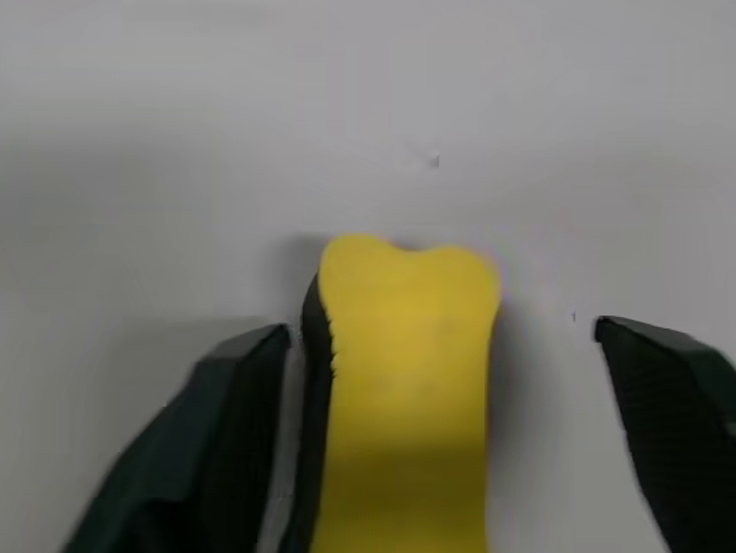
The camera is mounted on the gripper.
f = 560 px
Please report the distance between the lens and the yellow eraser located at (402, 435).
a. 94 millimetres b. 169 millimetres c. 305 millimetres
a. 94 millimetres

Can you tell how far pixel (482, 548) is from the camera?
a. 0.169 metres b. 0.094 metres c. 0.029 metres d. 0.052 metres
b. 0.094 metres

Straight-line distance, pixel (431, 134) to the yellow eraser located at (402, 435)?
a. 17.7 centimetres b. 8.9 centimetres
b. 8.9 centimetres

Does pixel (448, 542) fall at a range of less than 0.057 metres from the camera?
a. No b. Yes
a. No

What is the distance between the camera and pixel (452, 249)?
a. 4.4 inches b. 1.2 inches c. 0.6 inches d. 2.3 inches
a. 4.4 inches

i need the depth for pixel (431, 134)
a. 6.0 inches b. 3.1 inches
a. 6.0 inches

